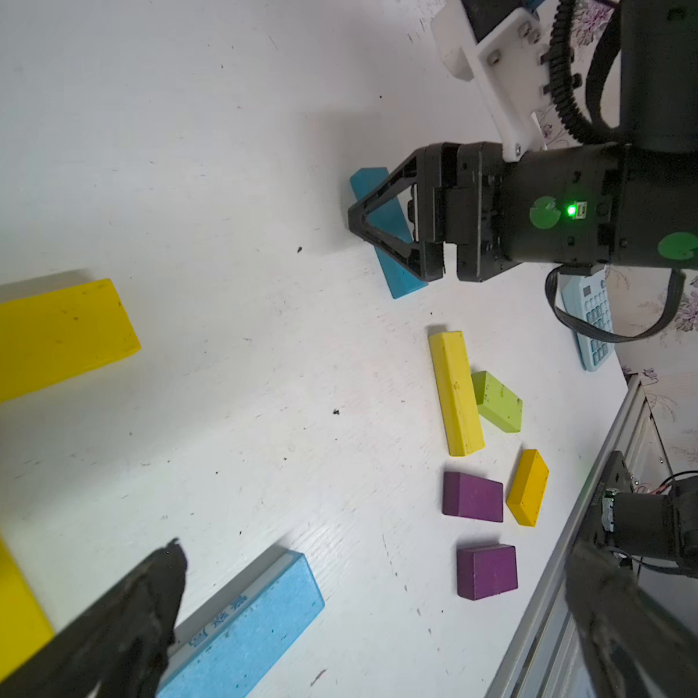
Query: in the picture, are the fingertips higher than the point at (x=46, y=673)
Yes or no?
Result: Yes.
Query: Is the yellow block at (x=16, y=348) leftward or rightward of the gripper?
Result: Left.
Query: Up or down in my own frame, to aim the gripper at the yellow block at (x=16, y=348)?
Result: Up.
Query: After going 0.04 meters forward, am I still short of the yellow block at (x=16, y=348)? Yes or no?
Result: Yes.
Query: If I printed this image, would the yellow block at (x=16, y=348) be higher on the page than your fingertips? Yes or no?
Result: Yes.
